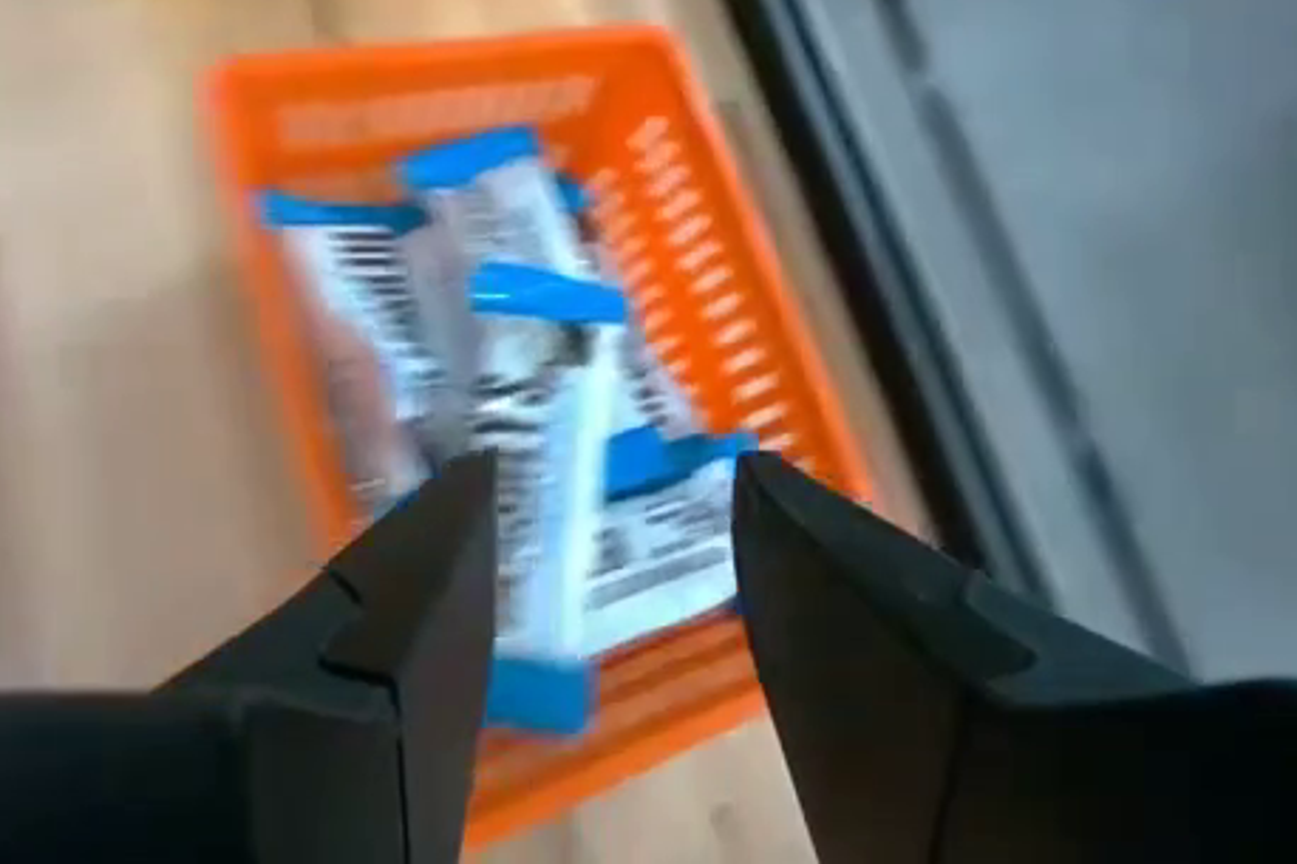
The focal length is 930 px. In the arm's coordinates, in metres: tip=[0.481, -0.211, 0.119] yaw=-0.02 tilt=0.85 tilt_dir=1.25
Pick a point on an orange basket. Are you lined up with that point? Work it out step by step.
Orange basket: pixel (324, 111)
Where the gripper would land if it went straight down: (434, 640)
Gap right in the picture ≈ -0.041 m
Gap up in the picture ≈ 0.100 m
Picture right, in the arm's axes = (cos(yaw), sin(yaw)) = (cos(-0.02), sin(-0.02)) = (1.000, -0.020)
Picture up, in the arm's axes = (-sin(yaw), cos(yaw)) = (0.020, 1.000)
Move = gap right * picture right + gap up * picture up = -0.041 * (1.000, -0.020) + 0.100 * (0.020, 1.000) = (-0.039, 0.101) m
New position = tip + move = (0.481, -0.211) + (-0.039, 0.101) = (0.442, -0.110) m
Distance to move = sqrt((-0.039)^2 + 0.101^2) = 0.108 m
Lined up (within 0.02 m)? 0.108 >= 0.02, so no
